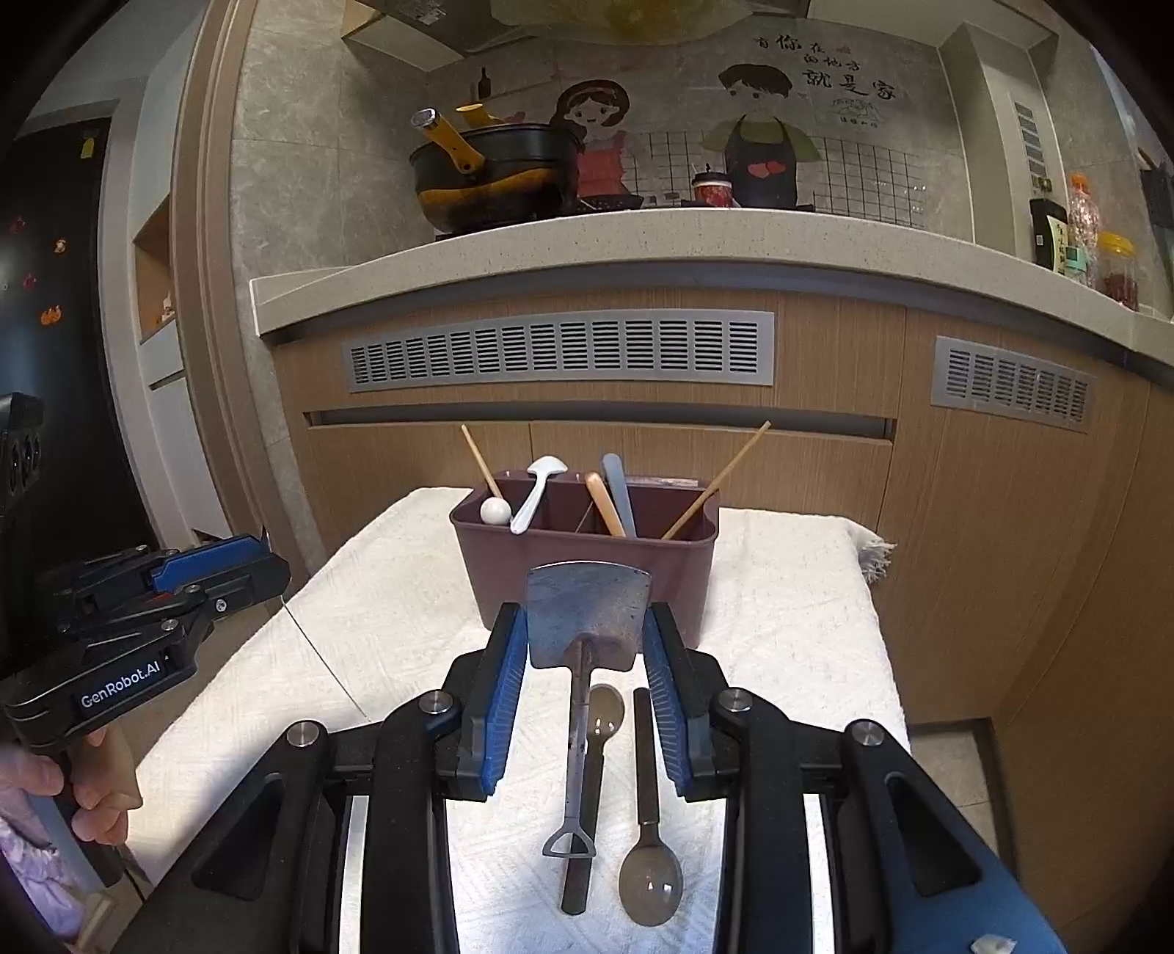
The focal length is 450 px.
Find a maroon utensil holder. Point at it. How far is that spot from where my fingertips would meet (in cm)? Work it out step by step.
Where the fingertips would meet: at (587, 622), depth ≈ 12.9 cm
Maroon utensil holder: at (499, 558), depth ≈ 31.8 cm
Forward = object depth - fingertip depth = 31.8 - 12.9 = 18.9 cm
Right of the fingertips ≈ -6.2 cm
Down from the fingertips ≈ 0.6 cm
Distance = √(forward² + right² + down²) = √(18.9² + (-6.2)² + 0.6²) = 19.9 cm
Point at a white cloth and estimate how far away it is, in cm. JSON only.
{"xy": [792, 630], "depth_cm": 32.8}
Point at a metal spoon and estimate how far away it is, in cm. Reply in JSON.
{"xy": [650, 875], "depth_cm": 17.2}
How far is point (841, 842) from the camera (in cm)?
5.0
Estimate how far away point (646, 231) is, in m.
0.393
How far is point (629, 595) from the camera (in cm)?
12.2
